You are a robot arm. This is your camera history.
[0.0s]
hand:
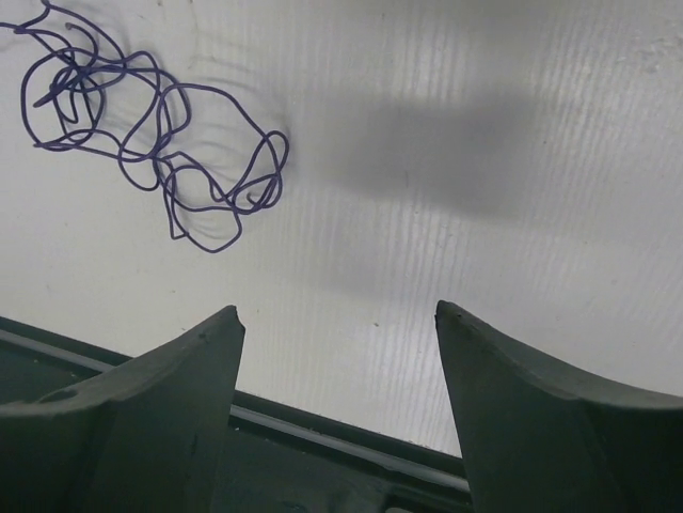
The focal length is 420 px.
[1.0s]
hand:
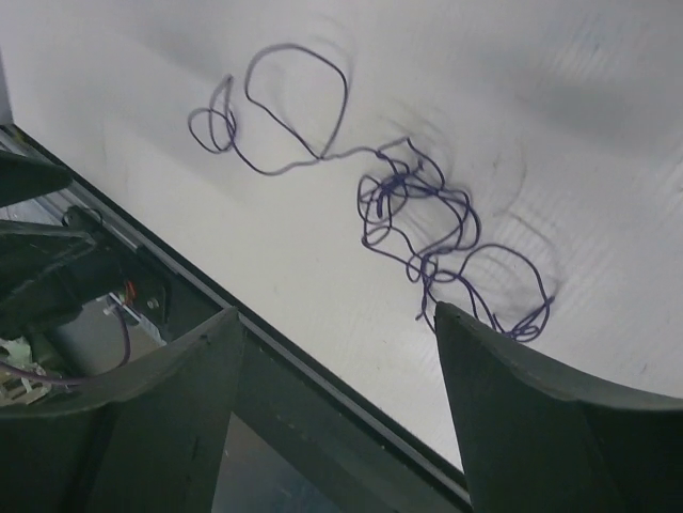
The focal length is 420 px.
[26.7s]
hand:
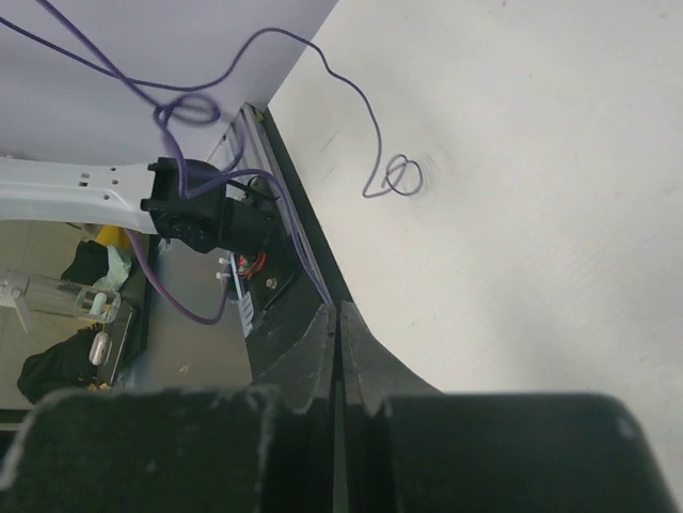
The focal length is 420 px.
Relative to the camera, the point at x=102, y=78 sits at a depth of 24.8 inches.
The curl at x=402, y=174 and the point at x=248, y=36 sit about 17.2 inches from each other.
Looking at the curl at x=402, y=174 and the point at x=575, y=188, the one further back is the curl at x=402, y=174.
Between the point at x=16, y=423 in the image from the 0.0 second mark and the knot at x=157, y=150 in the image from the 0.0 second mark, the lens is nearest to the point at x=16, y=423 in the image from the 0.0 second mark.
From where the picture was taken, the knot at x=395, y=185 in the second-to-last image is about 10.9 inches away.
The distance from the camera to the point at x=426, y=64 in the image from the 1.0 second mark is 9.3 inches.
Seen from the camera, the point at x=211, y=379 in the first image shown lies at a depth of 4.4 inches.
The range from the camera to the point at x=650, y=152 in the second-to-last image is 7.7 inches.
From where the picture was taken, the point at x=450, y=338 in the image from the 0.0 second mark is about 5.2 inches away.
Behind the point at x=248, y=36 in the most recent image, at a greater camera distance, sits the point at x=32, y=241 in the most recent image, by 82.0 inches.
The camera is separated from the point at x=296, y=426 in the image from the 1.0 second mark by 17.4 inches.
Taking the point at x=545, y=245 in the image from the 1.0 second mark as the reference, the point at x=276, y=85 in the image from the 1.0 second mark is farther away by 2.5 inches.
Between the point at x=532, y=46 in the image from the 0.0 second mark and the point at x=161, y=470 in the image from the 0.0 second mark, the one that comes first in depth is the point at x=161, y=470 in the image from the 0.0 second mark.
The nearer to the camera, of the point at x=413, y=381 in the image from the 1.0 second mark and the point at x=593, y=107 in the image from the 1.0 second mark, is the point at x=593, y=107 in the image from the 1.0 second mark.
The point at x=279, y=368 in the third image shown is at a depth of 3.5 inches.
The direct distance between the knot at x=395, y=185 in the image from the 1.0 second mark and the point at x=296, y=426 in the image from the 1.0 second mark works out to 11.5 inches.
